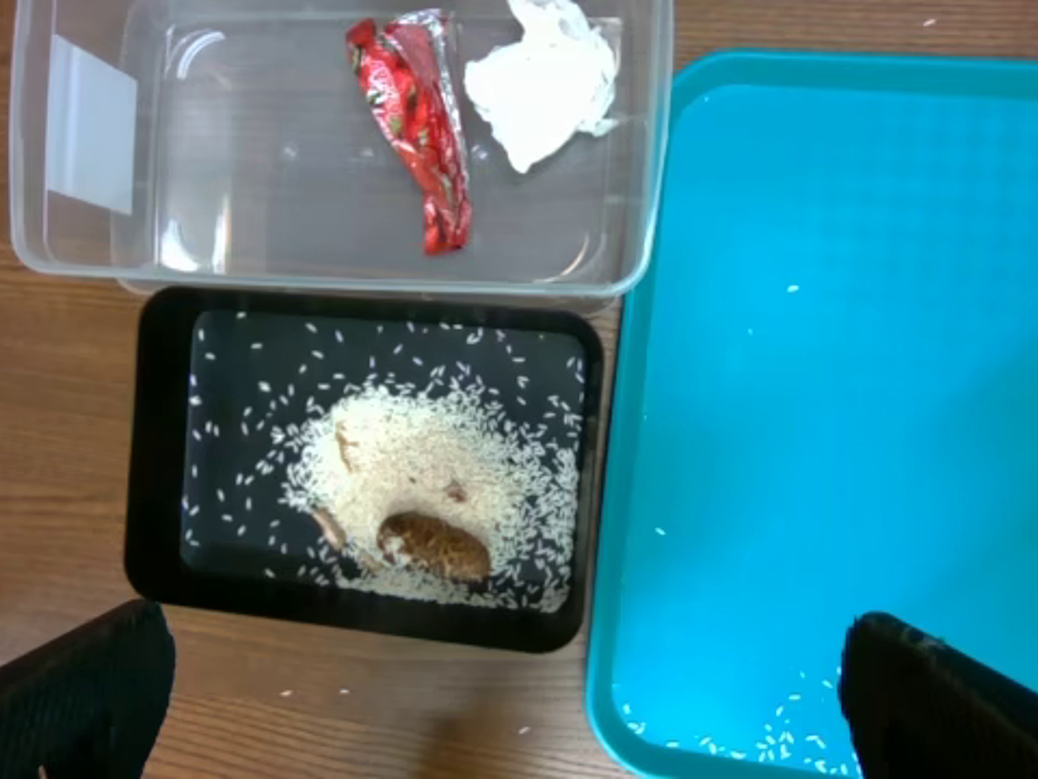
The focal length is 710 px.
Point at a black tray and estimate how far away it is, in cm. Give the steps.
Location: (236, 576)
Edge pixels: (133, 453), (595, 484)
Size in the image = sqrt((595 - 133)^2 + (484 - 453)^2) = 463 px
Real size ≈ 27.0 cm
Depth = focal length * real size / size in the image = 710 * 27.0 / 463 = 41.4 cm
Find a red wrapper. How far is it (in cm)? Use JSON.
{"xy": [401, 55], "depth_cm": 39.0}
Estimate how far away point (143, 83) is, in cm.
41.7
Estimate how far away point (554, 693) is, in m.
0.417
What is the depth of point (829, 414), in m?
0.393
